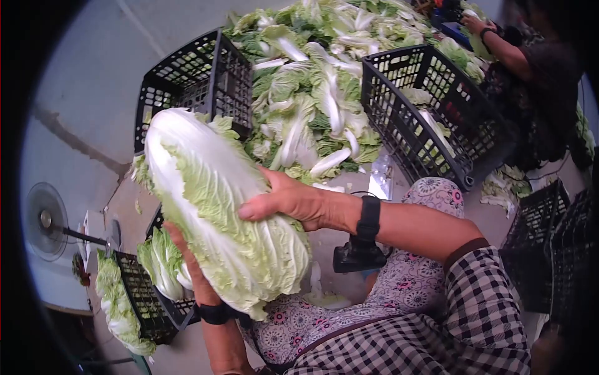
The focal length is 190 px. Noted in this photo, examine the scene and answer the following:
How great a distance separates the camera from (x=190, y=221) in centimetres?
16.6

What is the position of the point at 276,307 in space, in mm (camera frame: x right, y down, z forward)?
(-75, 224, 315)

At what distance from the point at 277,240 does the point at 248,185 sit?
6.8cm

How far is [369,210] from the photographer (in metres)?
0.221

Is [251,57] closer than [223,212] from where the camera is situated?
No

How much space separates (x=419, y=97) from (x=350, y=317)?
0.800 meters

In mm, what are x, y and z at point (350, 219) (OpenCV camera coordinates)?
(41, 34, 226)

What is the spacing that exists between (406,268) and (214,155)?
0.332 meters

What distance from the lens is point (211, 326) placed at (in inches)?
8.01

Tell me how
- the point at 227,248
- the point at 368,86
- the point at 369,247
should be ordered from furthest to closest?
the point at 368,86, the point at 369,247, the point at 227,248

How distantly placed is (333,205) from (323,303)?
19.01 inches

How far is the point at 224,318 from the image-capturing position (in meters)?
0.216

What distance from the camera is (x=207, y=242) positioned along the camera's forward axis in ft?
0.544

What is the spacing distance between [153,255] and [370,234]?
2.177 ft

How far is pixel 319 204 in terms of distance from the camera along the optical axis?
0.217 meters

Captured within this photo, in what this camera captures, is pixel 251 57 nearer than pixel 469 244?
No

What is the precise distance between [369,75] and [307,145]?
0.321 metres

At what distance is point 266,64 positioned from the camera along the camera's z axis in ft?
2.106

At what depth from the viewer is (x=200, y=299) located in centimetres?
19.7

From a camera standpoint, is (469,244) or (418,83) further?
(418,83)

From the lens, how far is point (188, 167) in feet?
0.523

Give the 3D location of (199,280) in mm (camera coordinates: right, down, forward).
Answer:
(-149, 114, 194)

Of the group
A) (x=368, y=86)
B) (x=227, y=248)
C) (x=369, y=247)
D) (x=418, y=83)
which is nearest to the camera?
(x=227, y=248)
